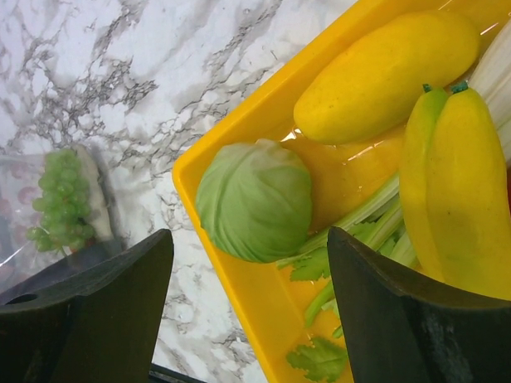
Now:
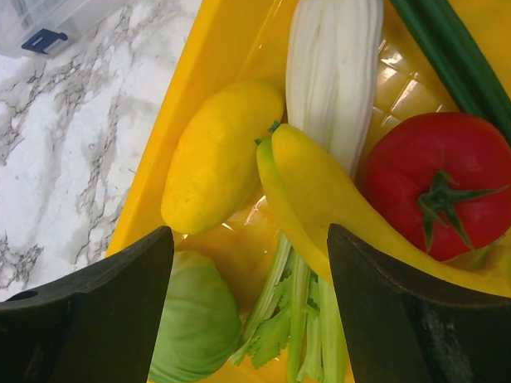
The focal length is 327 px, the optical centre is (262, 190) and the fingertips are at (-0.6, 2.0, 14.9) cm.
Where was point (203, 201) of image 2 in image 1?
[345, 114]
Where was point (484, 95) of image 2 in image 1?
out of view
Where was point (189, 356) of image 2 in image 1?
[257, 239]
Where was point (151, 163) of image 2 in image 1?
[314, 54]
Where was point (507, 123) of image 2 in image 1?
out of view
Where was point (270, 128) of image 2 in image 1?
[453, 84]
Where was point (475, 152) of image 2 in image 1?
out of view
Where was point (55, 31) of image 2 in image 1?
out of view
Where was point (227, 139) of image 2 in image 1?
[405, 66]
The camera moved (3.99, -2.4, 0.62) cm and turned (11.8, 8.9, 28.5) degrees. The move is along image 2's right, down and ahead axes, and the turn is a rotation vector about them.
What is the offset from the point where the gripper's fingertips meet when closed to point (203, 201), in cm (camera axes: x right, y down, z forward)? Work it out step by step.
Match in image 1: (345, 114)
Lens distortion: small
Corrected for the turn = (345, 114) rotated by (-11.8, -8.9, -28.5) degrees = (265, 164)
Shift in x = 265 − 203 = 62 px
Pixels from centre = 265 − 262 = 3 px
Depth = (focal length × move right − pixels from centre × move ahead) / shift = (327 × 3.99 − 3 × 0.62) / 62 = (1304.73 − 1.86) / 62 = 1302.87 / 62 = 21.0 cm
Right of the camera = (x − centre x) × depth / focal length = (203 − 262) × 21.0 / 327 = -3.8 cm
Down from the camera = (y − centre y) × depth / focal length = (201 − 190) × 21.0 / 327 = 0.7 cm
Offset = (right, down, depth) − fingertips = (-3.8, 0.7, 21.0) − (-0.6, 2.0, 14.9) = (-3.2, -1.3, 6.1) cm
Would closing now pinch that exact spot? no
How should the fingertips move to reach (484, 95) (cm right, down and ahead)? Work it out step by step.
Match in image 1: out of view, so can't triangulate
Estimated depth ≈ 17.8 cm
Right of the camera ≈ 12.3 cm
Down from the camera ≈ -5.3 cm
Offset = (right, down, depth) − fingertips = (12.3, -5.3, 17.8) − (-0.6, 2.0, 14.9) = (12.9, -7.3, 2.9) cm
Would closing now pinch that exact spot? no
